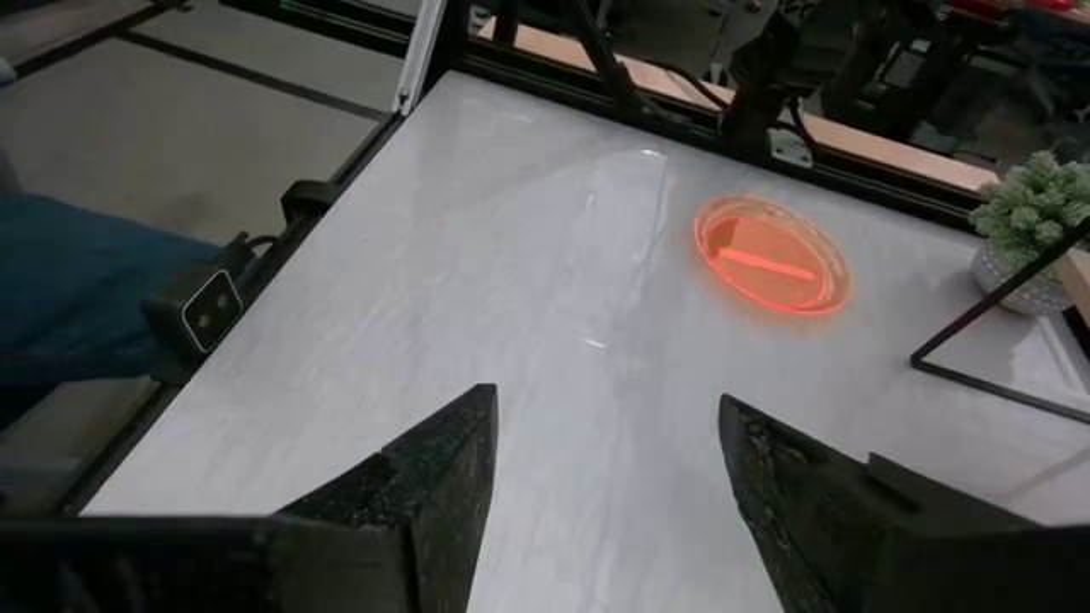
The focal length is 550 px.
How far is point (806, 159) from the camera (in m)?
0.618
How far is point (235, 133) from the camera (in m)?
1.566
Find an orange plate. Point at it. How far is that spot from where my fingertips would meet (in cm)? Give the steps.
Where the fingertips would meet: pixel (600, 403), depth ~ 10.9 cm
Orange plate: pixel (770, 254), depth ~ 52.2 cm
Forward = object depth - fingertip depth = 52.2 - 10.9 = 41.3 cm
Right of the fingertips ~ 20.2 cm
Down from the fingertips ~ -7.1 cm
Total distance = sqrt(forward**2 + right**2 + down**2) = sqrt(41.3**2 + 20.2**2 + (-7.1)**2) = 46.5 cm
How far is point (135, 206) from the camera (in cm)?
133.7
